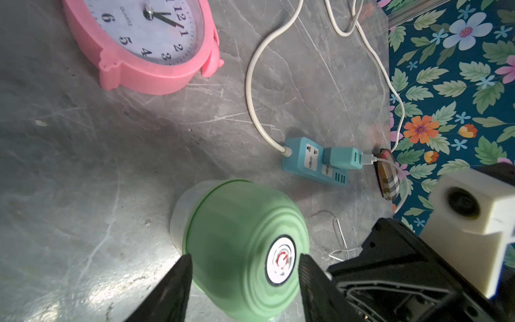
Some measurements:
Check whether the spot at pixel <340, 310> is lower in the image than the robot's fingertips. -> yes
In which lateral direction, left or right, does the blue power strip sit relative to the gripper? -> right
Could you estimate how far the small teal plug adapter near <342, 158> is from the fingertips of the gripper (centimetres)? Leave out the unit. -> 23.5
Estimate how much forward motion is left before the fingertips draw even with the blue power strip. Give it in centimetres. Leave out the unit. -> 17.4
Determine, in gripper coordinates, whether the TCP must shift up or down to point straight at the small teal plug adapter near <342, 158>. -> down
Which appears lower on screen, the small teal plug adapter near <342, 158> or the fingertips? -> the fingertips
